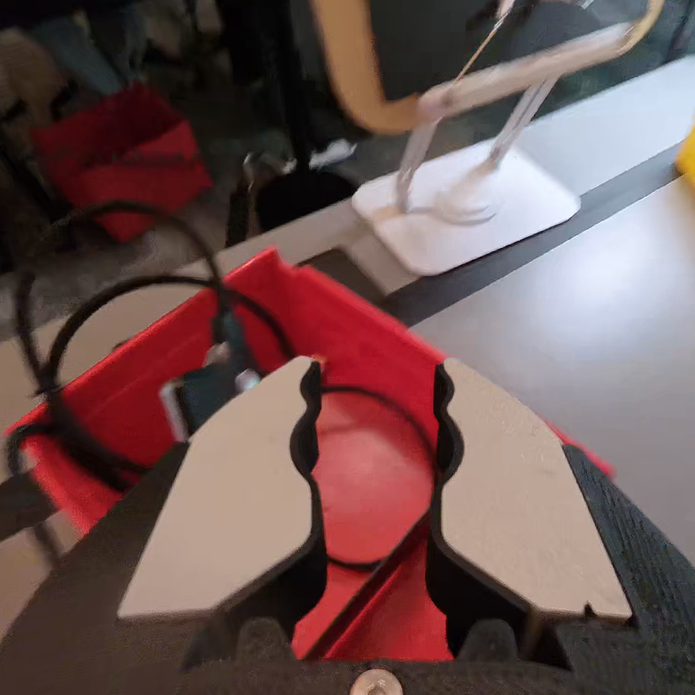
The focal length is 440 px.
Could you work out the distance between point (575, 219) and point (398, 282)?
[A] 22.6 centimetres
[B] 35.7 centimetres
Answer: A
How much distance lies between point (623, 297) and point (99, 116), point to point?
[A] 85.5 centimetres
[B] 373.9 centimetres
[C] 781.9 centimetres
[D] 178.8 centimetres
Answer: D
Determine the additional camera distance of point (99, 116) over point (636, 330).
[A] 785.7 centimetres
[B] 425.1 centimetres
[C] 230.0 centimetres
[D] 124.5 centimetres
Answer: D
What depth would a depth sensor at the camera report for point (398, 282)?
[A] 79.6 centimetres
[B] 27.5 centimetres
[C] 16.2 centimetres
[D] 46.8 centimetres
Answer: D
